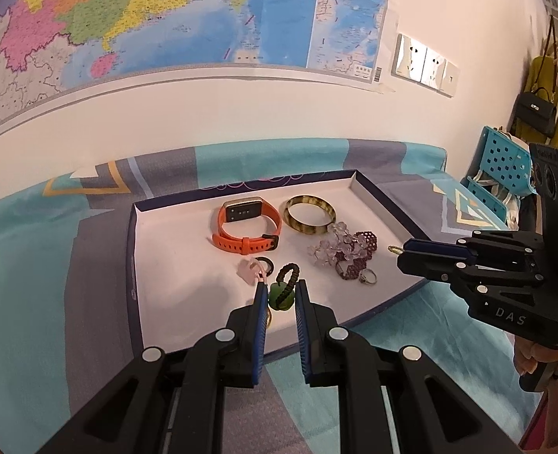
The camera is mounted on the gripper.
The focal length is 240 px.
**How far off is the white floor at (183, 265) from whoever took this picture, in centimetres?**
21.0 cm

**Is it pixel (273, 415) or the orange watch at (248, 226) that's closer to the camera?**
Pixel (273, 415)

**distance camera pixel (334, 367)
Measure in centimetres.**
6.7 cm

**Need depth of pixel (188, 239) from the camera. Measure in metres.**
0.234 m

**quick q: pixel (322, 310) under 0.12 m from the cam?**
Yes

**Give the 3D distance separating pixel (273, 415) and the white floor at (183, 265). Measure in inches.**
5.9 in

